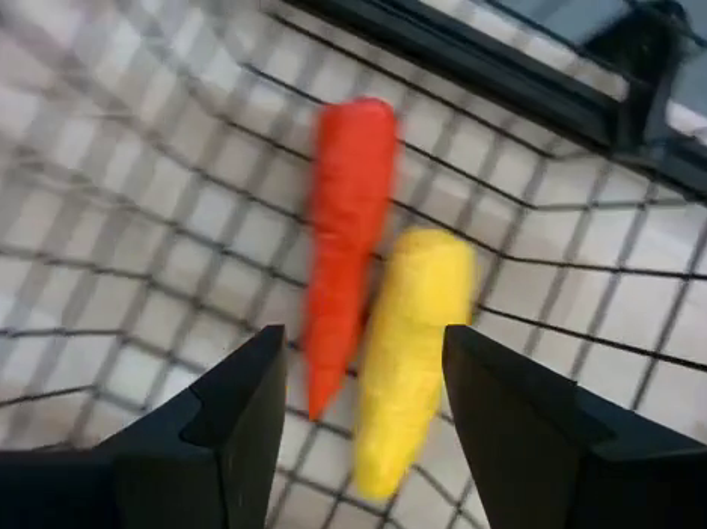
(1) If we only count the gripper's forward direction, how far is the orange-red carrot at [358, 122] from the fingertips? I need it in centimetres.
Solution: 12.1
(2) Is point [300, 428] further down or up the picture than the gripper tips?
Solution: Down.
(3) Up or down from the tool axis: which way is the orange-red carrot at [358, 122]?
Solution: up
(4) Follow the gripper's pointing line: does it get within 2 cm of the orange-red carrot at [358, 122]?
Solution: No.
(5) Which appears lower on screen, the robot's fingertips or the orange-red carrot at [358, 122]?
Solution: The robot's fingertips.
